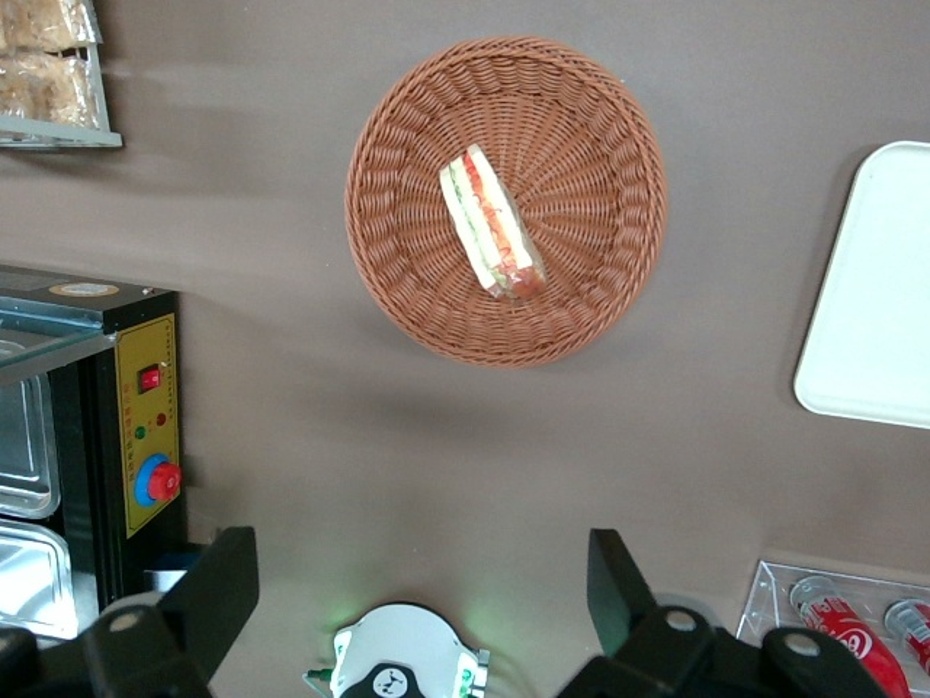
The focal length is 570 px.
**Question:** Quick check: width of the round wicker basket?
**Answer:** approx. 29.1 centimetres

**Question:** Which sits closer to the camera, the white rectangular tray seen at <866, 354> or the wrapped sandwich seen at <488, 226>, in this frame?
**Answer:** the wrapped sandwich

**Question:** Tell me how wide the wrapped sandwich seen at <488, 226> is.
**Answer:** approx. 5.3 centimetres

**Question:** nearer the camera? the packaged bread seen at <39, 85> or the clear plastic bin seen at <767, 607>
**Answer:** the packaged bread

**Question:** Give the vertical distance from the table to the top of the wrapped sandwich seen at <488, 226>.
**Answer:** approx. 12.4 centimetres

